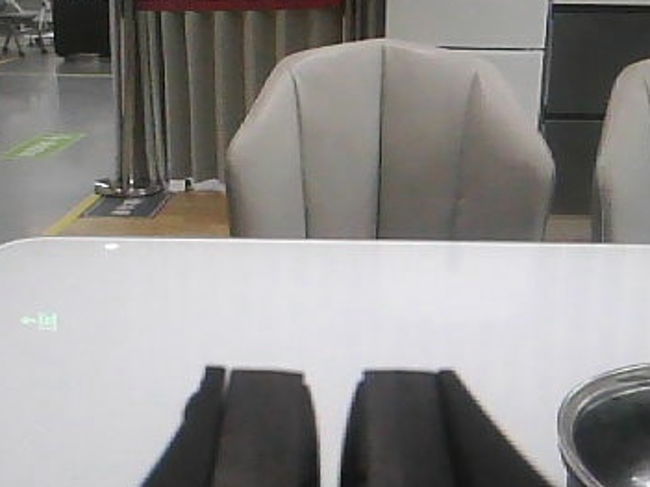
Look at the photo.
Which one is more in the foreground, the spot at (356,300) or the spot at (591,441)? -> The spot at (591,441).
Which one is more in the foreground, the spot at (375,89) or the spot at (523,384)? -> The spot at (523,384).
Which one is more in the foreground, the spot at (89,252) or the spot at (417,439)? -> The spot at (417,439).
I'd like the distance from the camera to the spot at (149,278). -> About 81.2 centimeters.
